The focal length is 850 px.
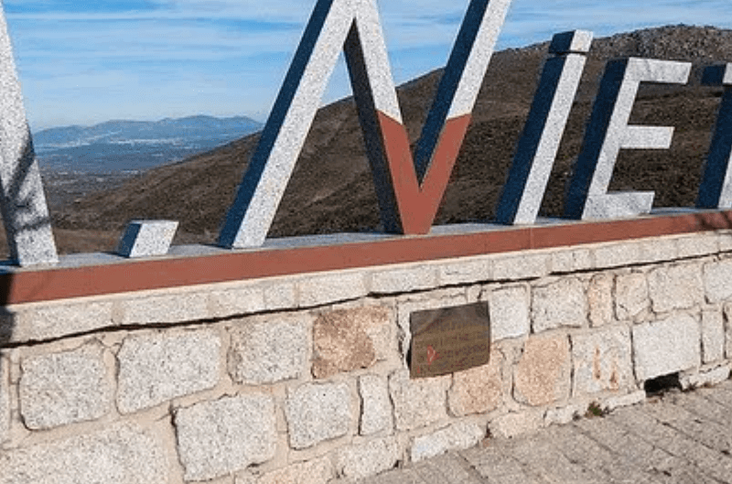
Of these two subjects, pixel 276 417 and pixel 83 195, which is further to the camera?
pixel 83 195

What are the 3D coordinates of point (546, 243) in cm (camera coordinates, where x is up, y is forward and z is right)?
(0, 506, 107)

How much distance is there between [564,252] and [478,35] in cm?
138

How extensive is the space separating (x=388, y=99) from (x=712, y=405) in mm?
2870

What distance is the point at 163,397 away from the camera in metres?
3.93

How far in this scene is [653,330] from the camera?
556 cm

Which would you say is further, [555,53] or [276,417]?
[555,53]

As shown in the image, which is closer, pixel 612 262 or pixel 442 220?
pixel 612 262

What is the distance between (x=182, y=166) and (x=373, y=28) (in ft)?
141

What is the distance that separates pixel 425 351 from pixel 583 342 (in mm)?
1168

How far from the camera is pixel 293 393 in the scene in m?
4.26

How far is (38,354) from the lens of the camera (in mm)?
3659

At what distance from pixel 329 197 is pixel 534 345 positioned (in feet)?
88.3

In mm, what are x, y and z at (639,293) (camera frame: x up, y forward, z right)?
(-317, 5460, 1737)

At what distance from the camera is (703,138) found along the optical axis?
26669 millimetres

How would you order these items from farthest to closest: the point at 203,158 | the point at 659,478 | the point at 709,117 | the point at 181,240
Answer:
the point at 203,158 → the point at 709,117 → the point at 181,240 → the point at 659,478

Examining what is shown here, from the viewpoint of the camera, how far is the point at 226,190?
3755 cm

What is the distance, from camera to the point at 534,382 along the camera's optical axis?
16.6ft

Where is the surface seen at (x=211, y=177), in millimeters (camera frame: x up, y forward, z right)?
(3175, 41064, -7400)

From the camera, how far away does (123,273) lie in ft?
12.5

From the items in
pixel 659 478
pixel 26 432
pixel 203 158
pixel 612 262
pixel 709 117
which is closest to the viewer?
pixel 26 432

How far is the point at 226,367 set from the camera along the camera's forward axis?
161 inches

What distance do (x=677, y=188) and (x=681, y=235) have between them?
17.1m
